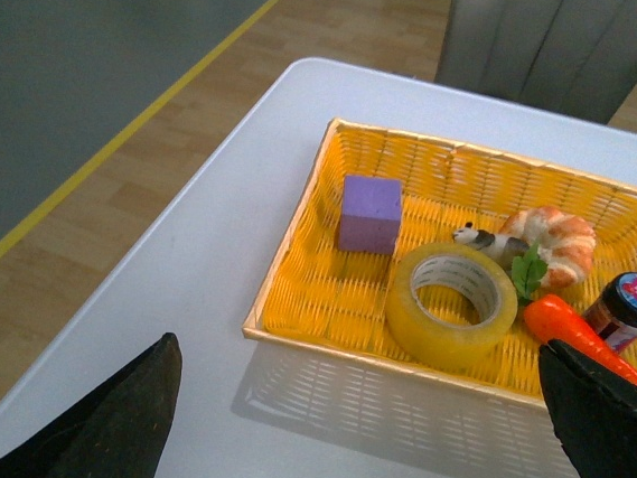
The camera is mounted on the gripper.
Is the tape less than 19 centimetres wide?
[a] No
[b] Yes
b
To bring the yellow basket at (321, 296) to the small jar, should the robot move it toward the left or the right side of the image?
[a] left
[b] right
b
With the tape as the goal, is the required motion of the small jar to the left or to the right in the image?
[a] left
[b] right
a
